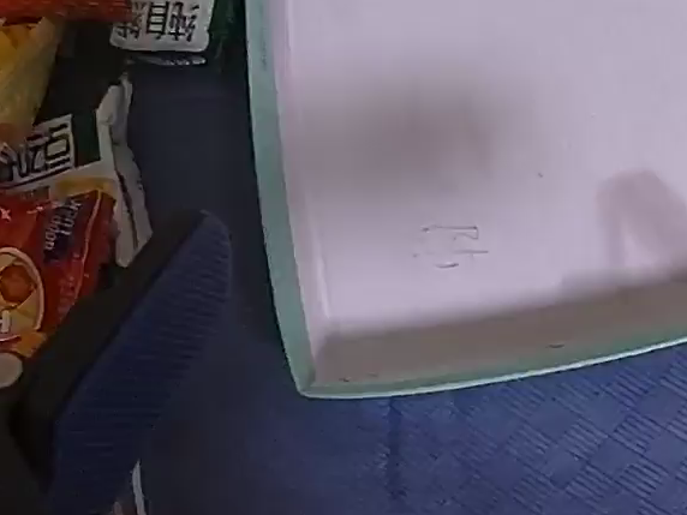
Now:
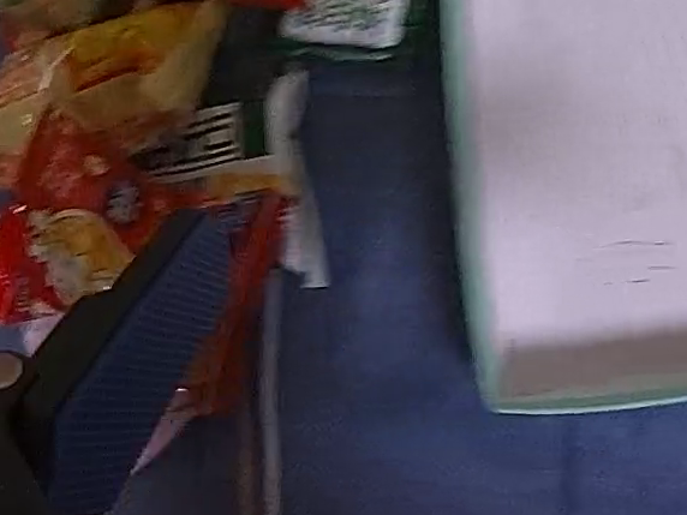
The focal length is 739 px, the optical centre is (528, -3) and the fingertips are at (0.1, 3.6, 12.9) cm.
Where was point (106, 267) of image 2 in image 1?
out of view
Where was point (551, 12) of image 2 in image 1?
[358, 6]
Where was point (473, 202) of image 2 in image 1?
[279, 196]
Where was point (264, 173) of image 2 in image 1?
[96, 178]
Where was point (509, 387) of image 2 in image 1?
[324, 373]
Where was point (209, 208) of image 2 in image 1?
[46, 213]
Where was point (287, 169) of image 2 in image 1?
[116, 173]
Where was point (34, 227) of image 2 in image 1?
out of view
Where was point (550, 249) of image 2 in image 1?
[360, 237]
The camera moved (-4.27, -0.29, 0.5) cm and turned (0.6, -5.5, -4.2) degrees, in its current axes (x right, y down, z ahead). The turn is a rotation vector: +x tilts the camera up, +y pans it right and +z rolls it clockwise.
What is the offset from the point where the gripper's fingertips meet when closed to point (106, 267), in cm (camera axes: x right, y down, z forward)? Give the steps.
In image 1: out of view, so can't triangulate
Depth by eye ≈ 15.9 cm
Right of the camera ≈ -10.9 cm
Down from the camera ≈ 7.0 cm
From the fingertips = (right, down, depth) - fingertips = (-10.9, 7.0, 15.9) - (0.1, 3.6, 12.9) = (-11.0, 3.4, 3.0) cm
Would the fingertips close on that exact spot? no
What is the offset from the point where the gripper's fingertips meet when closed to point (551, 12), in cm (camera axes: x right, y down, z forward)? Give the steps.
In image 1: (358, 6)
Lens distortion: small
With the camera's turn undone = (358, 6) rotated by (-0.6, 5.5, 4.2) degrees = (431, 4)
Disparity in x = 431 - 551 = -120 px
Pixels from centre = 431 - 528 = -97 px
Depth = (focal length · move right - pixels from centre · move ahead) / disparity = (739 · (-4.27) - (-97) · 0.5) / (-120) = (-3155.53 - (-48.5)) / (-120) = -3107.03 / (-120) = 25.9 cm
Right of the camera = (x - centre x) · depth / focal length = (551 - 528) · 25.9 / 739 = 0.8 cm
Down from the camera = (y - centre y) · depth / focal length = (12 - (-3)) · 25.9 / 739 = 0.5 cm
From the fingertips = (right, down, depth) - fingertips = (0.8, 0.5, 25.9) - (0.1, 3.6, 12.9) = (0.7, -3.1, 13.0) cm
Would the fingertips close on that exact spot? no
